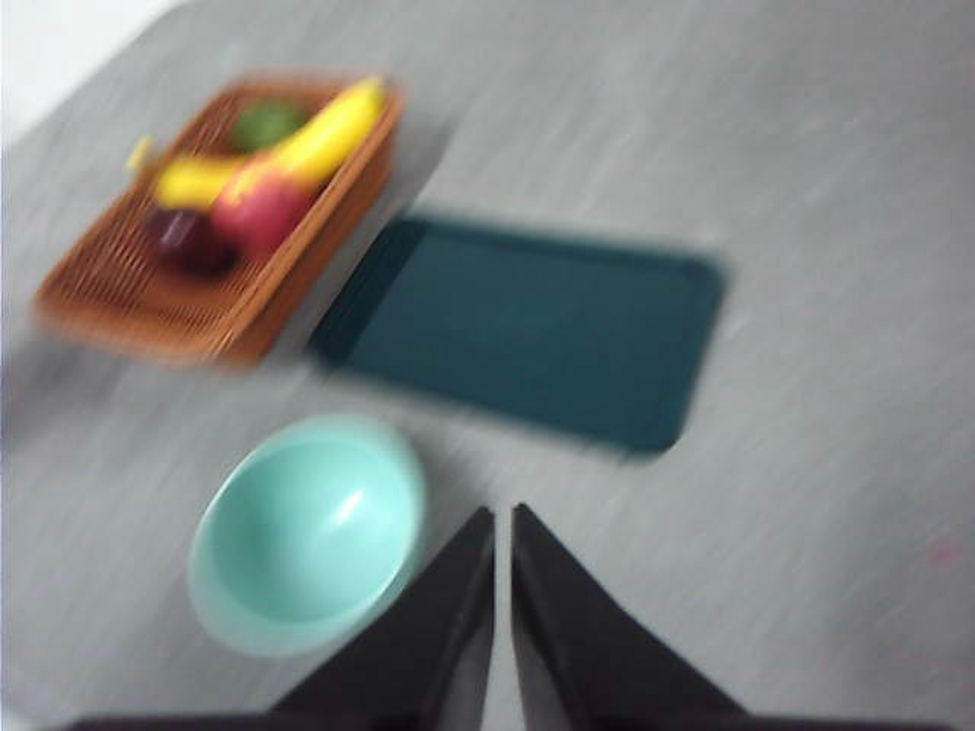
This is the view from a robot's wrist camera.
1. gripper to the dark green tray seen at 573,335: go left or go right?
To line up with the dark green tray seen at 573,335, the gripper must shift right.
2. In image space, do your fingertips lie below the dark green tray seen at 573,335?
Yes.
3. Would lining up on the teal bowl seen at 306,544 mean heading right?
No.
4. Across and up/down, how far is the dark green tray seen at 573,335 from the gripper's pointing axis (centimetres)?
The in-plane displacement from the gripper axis to the dark green tray seen at 573,335 amounts to 4.9 cm right and 7.5 cm down.
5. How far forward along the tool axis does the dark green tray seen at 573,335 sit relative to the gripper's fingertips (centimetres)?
In the gripper's forward direction, the gap from the tips to the dark green tray seen at 573,335 measures 32.5 cm.
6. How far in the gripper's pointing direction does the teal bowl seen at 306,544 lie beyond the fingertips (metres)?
The gripper's remaining advance to be level with the teal bowl seen at 306,544 is 0.237 m.
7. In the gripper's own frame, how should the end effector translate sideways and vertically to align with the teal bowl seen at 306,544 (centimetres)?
The alignment correction needed for the teal bowl seen at 306,544 in gripper coordinates is 11.4 cm left and 17.5 cm down.
